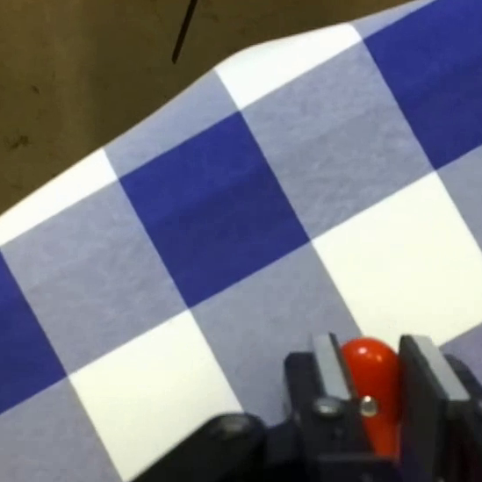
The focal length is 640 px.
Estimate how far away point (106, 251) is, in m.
0.193
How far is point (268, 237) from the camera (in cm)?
19.0
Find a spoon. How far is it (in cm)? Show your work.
Pixel: (373, 377)
Endpoints: (364, 337), (399, 449)
Apparent size = √((399 − 364)² + (449 − 337)²) = 117 px
True size ≈ 3.1 cm
Depth = focal length × true size ÷ apparent size = 640 × 3.1 ÷ 117 = 17.0 cm
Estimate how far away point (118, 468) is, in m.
0.192
